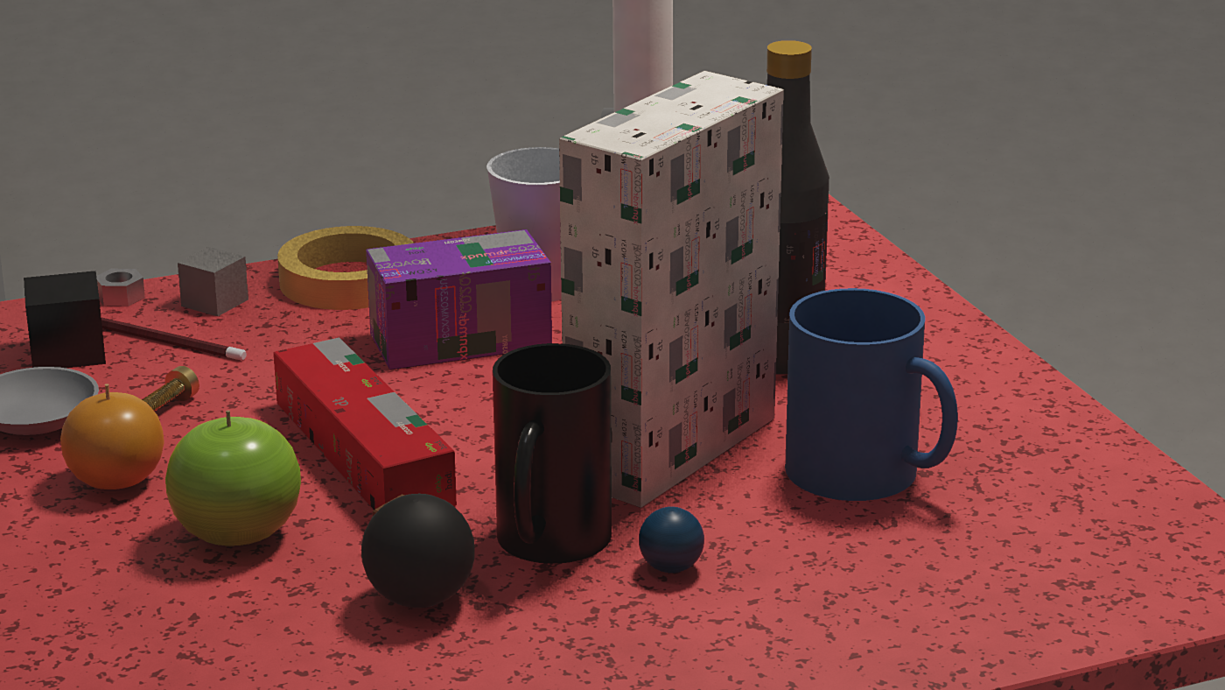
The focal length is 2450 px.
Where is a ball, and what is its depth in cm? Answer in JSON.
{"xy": [671, 539], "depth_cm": 145.6}
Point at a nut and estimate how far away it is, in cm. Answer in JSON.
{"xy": [120, 287], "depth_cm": 182.9}
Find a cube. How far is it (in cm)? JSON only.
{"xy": [213, 281], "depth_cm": 180.7}
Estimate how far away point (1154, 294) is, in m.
3.607
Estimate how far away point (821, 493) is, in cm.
156.4
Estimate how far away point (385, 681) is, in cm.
137.3
